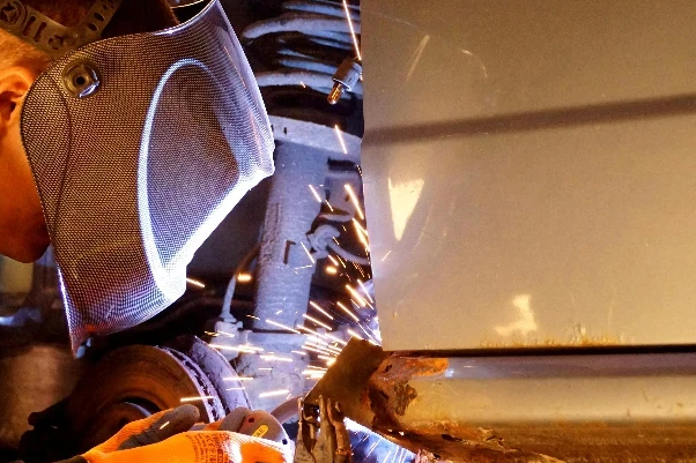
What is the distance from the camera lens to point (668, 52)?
3.21ft

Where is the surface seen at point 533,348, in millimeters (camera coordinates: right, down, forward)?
(255, 160, 1060)

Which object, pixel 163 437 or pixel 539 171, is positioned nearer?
pixel 539 171

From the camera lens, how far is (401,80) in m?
1.16

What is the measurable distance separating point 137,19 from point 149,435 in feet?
3.42

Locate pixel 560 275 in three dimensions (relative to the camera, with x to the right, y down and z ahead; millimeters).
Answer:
(284, 59, 1033)

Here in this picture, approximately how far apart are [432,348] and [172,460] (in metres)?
0.95

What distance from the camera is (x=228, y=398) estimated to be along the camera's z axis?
7.97 ft

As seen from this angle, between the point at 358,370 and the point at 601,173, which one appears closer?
the point at 601,173

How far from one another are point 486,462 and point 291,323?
1.33m

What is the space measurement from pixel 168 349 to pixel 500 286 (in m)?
1.62

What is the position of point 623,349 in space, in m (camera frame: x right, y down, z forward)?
(0.37, 0.16, 1.03)

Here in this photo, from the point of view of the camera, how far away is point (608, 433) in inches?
39.6

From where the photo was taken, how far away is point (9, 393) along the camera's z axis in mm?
2925

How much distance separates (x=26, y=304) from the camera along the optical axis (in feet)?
9.95

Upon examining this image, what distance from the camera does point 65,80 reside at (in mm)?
1549

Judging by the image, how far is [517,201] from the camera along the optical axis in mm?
1061

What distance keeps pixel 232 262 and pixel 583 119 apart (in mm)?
2100

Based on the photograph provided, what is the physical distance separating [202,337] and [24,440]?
71 centimetres

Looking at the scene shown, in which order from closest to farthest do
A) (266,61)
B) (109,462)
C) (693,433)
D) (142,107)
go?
(693,433)
(142,107)
(109,462)
(266,61)

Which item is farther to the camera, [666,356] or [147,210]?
[147,210]

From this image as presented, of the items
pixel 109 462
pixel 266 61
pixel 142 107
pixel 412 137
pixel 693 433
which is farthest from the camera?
pixel 266 61

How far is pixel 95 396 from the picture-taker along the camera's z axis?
264 centimetres
